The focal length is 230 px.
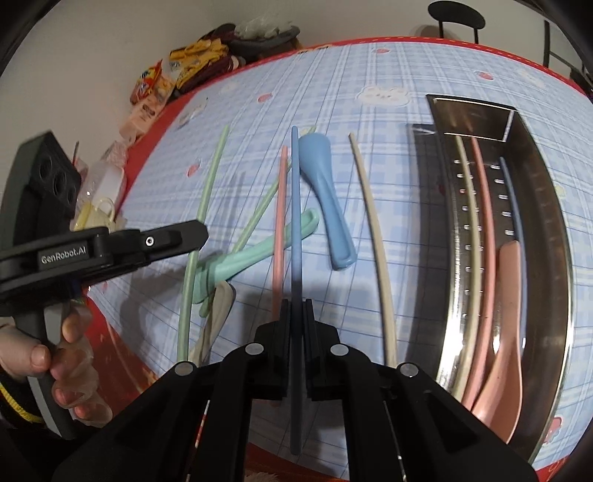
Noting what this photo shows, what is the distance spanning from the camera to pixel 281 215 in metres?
0.193

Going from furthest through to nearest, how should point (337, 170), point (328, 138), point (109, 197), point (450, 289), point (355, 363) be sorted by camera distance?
point (109, 197) > point (328, 138) > point (337, 170) > point (450, 289) > point (355, 363)

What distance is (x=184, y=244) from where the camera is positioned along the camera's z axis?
132 mm

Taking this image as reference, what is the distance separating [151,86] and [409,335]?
3.027 ft

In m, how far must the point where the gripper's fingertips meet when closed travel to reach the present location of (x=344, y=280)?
0.046

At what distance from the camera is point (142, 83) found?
0.504m

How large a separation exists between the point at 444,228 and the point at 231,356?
0.157m

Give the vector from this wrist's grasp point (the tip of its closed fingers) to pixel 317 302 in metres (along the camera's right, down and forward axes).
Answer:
(0.015, 0.003, 0.030)

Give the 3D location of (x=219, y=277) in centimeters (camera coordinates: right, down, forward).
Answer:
(-6.5, 2.7, 18.9)

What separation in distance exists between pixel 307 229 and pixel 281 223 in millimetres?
25

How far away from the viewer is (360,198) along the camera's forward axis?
0.580 ft

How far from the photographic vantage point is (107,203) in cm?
34.2

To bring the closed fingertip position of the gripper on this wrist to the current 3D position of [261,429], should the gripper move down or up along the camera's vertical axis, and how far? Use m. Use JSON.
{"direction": "down", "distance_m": 0.104}

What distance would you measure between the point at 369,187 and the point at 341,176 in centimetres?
3.0

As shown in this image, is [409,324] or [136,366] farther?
[136,366]

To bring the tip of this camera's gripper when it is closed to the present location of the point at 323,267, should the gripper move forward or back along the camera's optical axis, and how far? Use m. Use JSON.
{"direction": "forward", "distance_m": 0.038}

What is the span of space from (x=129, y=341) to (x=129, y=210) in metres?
0.263

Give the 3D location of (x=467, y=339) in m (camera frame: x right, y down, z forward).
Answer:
(0.110, 0.059, 0.105)

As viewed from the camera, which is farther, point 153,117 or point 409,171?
point 153,117

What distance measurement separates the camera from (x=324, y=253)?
0.171 meters

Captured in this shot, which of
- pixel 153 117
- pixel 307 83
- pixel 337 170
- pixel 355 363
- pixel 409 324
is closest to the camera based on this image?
pixel 355 363

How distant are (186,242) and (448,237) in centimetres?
17.8

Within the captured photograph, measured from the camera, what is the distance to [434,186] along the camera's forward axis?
0.154 m

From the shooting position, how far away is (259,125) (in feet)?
0.915

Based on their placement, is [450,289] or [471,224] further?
[471,224]

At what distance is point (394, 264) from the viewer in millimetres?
146

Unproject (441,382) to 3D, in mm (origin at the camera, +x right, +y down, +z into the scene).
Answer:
(69, 64, 77)
